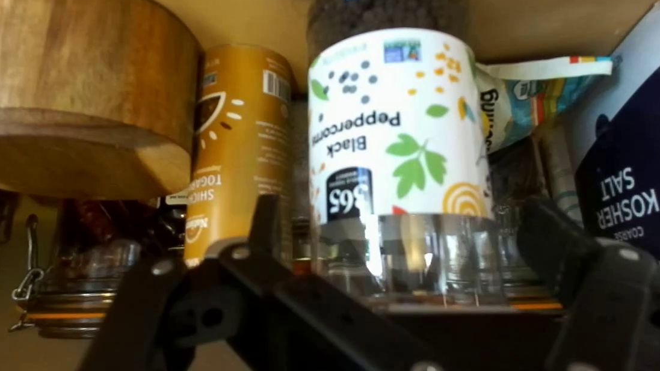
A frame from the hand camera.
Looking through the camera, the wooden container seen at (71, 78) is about 6 inches away.
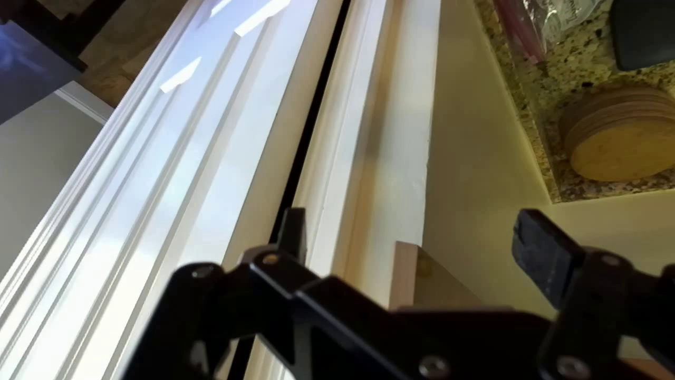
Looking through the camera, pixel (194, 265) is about 4 inches away.
